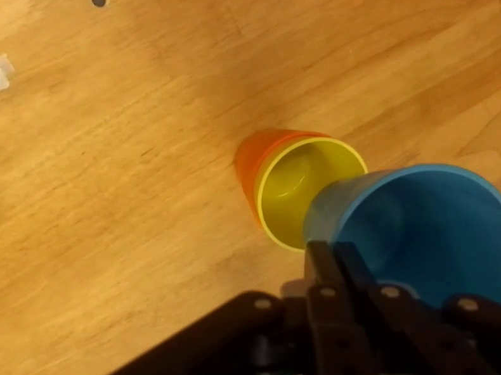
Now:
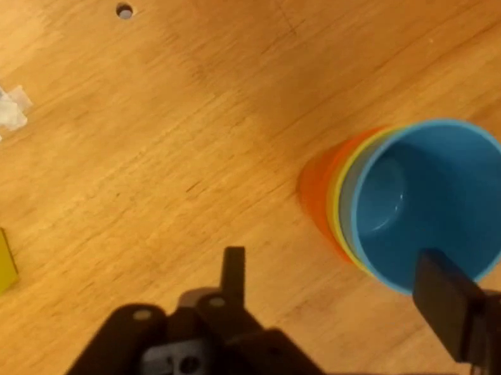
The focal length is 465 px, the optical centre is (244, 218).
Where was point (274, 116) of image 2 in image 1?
[218, 100]
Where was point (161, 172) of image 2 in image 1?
[121, 138]
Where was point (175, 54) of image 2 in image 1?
[139, 40]
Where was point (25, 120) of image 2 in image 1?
[7, 83]
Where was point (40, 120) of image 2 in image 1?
[20, 85]
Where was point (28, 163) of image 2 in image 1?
[8, 120]
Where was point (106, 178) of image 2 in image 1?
[73, 139]
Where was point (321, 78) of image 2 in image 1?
[259, 73]
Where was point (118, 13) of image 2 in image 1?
[93, 2]
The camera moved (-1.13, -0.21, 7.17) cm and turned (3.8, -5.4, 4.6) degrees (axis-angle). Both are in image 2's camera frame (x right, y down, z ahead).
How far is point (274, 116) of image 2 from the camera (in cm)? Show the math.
Match in image 1: (218, 100)
Lens distortion: small
Corrected for the turn = (218, 100) rotated by (-3.8, 5.4, -4.6) degrees = (254, 133)
Disparity in x = 254 - 274 = -20 px
Pixels from centre = 254 - 244 = 10 px
Depth = (focal length * move right - pixels from centre * move ahead) / disparity = (465 * (-1.13) - 10 * 7.17) / (-20) = (-525.45 - 71.7) / (-20) = -597.15 / (-20) = 29.9 cm
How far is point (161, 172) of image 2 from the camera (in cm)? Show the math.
Match in image 1: (121, 138)
Lens distortion: small
Corrected for the turn = (121, 138) rotated by (-3.8, 5.4, -4.6) degrees = (163, 179)
Disparity in y = 179 - 172 = 7 px, too small to triangulate
Depth by eye: about 29.9 cm
